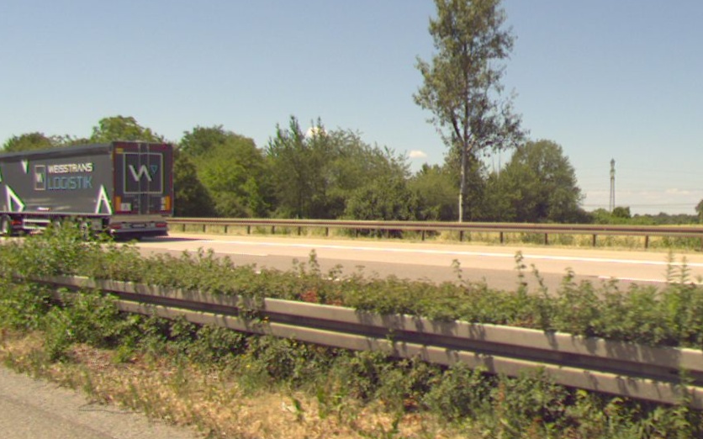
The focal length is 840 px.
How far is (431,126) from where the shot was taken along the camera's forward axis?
3445 centimetres

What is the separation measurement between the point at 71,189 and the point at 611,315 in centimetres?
3153

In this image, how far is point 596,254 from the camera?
79.9 ft

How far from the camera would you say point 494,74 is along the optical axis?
36.1 m

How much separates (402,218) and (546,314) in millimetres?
25362

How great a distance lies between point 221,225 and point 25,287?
3280 cm

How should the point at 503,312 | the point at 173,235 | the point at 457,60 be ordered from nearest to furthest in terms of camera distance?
1. the point at 503,312
2. the point at 457,60
3. the point at 173,235

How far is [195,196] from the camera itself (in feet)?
116

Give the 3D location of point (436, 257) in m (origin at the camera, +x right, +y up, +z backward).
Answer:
(2.57, -1.09, -24.85)

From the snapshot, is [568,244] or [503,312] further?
[568,244]

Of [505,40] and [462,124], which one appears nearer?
[505,40]

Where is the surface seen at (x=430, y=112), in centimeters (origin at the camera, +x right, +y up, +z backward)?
(333, 431, -3456)

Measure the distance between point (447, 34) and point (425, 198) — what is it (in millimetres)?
8256

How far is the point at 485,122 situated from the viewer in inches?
1459

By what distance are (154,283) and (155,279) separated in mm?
75

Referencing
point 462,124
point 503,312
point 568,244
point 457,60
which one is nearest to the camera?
point 503,312

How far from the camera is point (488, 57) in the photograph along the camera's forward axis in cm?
3539

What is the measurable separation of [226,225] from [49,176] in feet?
25.8

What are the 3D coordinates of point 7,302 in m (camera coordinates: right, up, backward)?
(-3.80, -0.89, -10.44)

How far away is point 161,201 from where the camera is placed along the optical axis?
34682mm

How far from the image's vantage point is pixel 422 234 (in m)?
32.4

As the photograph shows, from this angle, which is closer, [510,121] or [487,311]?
[487,311]

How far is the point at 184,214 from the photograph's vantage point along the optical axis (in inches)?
1387
